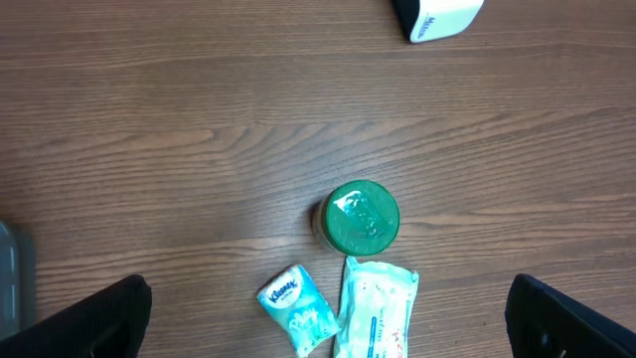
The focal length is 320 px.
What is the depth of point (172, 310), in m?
0.31
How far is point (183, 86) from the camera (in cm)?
36.0
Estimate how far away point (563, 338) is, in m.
0.07
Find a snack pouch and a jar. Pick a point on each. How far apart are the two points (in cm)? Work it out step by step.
Snack pouch: at (379, 283), depth: about 32.5 cm
Jar: at (356, 215), depth: about 27.0 cm
Gap in the image plane: about 8.1 cm
Depth gap = 32.5 - 27.0 = 5.5 cm
Straight-line distance = sqrt(gap in the image plane^2 + depth gap^2) = sqrt(8.1^2 + 5.5^2) = 9.8 cm
